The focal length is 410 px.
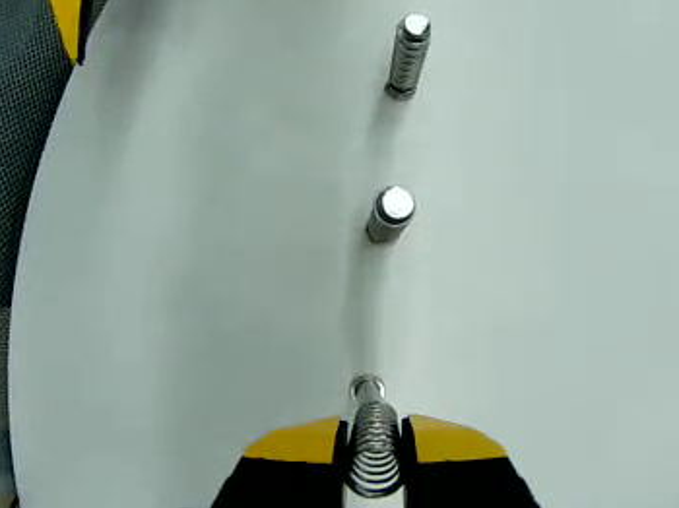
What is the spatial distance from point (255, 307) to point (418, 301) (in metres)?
0.082

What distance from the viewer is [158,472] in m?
0.193

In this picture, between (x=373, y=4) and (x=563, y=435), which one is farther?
(x=373, y=4)

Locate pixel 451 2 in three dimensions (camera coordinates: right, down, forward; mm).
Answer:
(70, -163, 223)

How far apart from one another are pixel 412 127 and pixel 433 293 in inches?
3.56

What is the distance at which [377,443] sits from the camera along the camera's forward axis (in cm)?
10.7

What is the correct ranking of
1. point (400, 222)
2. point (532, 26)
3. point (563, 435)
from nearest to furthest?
point (400, 222) < point (563, 435) < point (532, 26)

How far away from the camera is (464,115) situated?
213mm

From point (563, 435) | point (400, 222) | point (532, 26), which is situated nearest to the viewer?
point (400, 222)

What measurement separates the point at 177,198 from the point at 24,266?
0.401ft

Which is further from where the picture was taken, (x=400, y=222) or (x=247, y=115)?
(x=247, y=115)

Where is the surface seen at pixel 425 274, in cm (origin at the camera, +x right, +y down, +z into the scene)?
(4.3, 1.1, 20.4)

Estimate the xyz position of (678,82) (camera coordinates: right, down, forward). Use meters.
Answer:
(0.261, -0.131, 0.216)

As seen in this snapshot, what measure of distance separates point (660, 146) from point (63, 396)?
1.381 ft

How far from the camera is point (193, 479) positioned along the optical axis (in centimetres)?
19.3

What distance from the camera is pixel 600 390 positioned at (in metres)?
0.194

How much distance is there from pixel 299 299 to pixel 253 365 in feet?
0.137

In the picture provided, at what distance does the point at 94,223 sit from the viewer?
209 millimetres

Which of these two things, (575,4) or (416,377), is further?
(575,4)

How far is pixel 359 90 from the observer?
21.6 centimetres

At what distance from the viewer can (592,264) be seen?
0.203 meters

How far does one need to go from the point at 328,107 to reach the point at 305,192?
5.0cm

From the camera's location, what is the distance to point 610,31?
0.725ft
